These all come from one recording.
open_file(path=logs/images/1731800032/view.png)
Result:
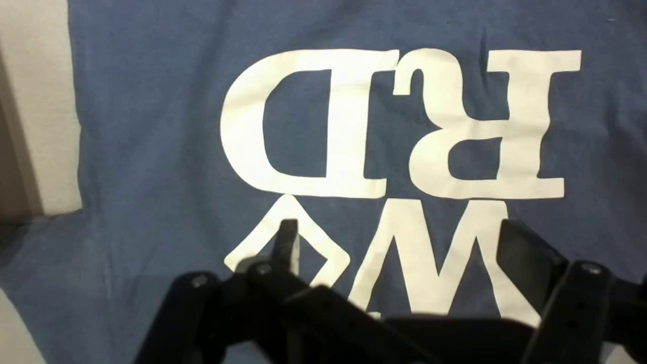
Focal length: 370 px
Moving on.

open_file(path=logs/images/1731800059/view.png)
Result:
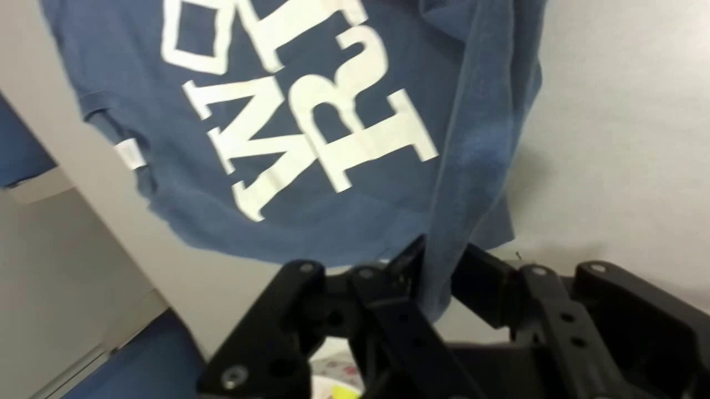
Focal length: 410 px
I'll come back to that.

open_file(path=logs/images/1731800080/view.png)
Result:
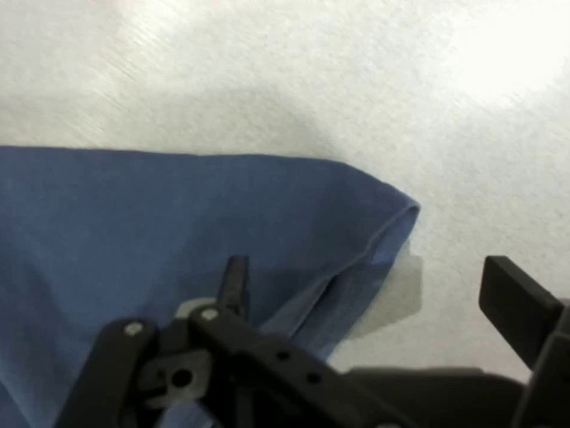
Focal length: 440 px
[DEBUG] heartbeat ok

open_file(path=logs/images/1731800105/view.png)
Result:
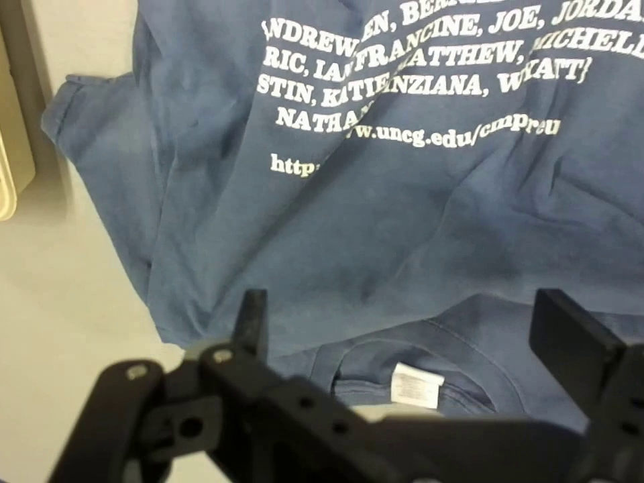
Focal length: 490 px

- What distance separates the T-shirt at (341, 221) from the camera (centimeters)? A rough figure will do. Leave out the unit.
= 34
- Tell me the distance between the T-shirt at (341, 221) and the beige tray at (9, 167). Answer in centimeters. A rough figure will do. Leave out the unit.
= 27
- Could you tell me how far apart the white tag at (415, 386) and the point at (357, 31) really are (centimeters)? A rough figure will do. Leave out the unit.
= 25
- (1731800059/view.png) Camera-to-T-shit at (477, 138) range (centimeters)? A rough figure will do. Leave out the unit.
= 14
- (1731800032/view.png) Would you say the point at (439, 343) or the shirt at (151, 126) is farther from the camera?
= shirt at (151, 126)
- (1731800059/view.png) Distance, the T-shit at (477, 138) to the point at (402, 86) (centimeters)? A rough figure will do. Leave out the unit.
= 21
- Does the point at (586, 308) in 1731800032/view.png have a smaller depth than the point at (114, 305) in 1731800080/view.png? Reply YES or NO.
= YES
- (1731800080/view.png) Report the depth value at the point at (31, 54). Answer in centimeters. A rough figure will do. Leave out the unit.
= 19
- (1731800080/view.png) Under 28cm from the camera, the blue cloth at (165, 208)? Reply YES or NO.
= YES
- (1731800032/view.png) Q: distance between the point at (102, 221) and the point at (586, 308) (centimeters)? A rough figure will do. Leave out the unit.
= 31
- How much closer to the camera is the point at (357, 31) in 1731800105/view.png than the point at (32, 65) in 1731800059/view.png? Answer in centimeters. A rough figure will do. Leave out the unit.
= 22
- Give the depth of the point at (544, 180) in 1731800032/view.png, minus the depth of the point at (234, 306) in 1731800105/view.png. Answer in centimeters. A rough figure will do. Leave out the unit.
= -13
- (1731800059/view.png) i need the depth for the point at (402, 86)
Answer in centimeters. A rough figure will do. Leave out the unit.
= 34
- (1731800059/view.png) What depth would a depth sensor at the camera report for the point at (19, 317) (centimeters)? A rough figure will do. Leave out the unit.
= 126
